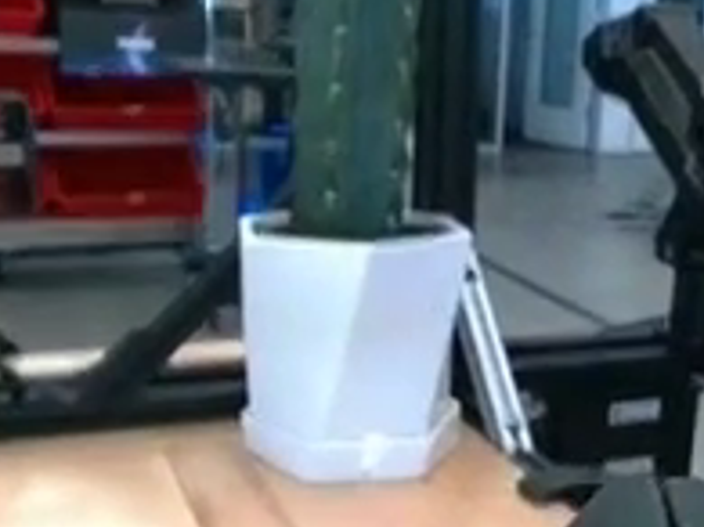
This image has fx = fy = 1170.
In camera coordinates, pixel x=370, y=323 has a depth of 0.656m.
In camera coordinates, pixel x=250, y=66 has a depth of 4.170m.
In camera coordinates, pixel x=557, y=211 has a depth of 5.777m.
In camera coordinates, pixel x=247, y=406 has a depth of 0.791m.
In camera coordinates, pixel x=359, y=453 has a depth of 0.676m.
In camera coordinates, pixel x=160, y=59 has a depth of 4.373m.
